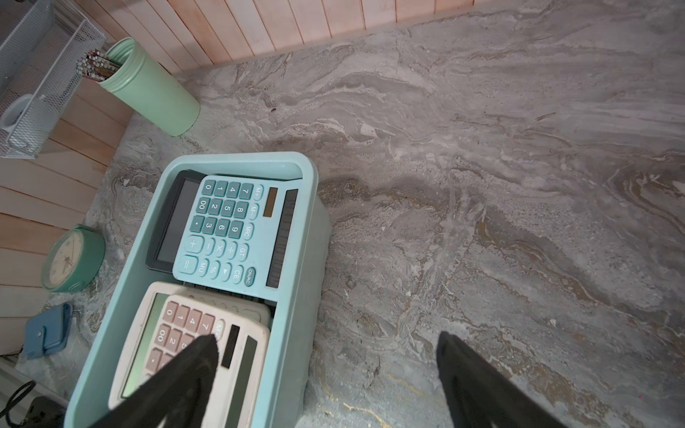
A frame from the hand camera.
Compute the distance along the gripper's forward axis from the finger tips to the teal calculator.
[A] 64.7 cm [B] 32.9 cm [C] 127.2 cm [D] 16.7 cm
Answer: [D]
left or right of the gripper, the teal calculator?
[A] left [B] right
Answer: [A]
